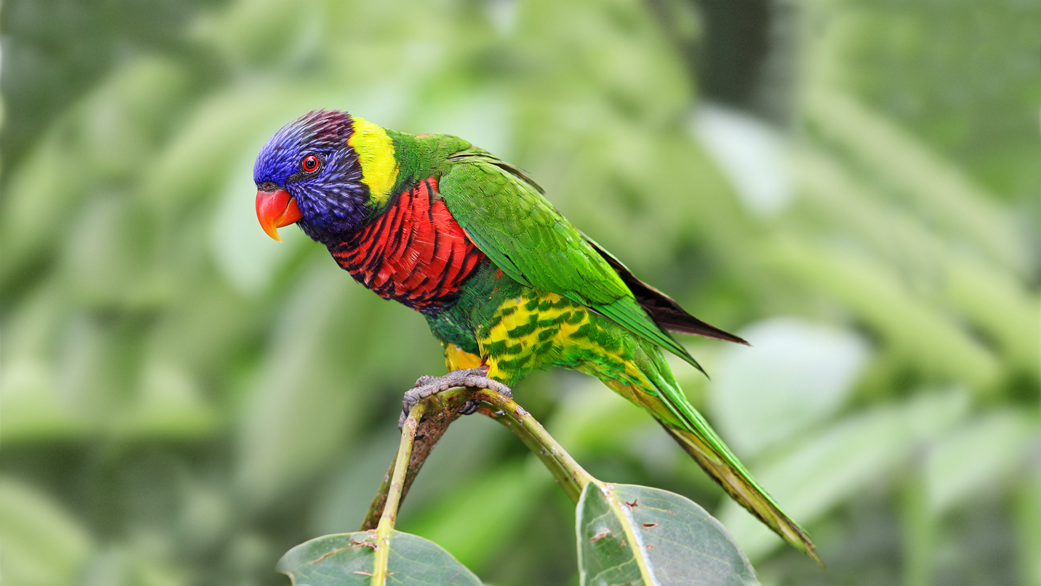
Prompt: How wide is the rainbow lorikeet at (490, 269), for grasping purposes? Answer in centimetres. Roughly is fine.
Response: 7

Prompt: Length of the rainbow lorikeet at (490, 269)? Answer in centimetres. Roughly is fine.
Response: 26

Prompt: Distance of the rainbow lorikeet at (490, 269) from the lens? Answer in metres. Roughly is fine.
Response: 0.35

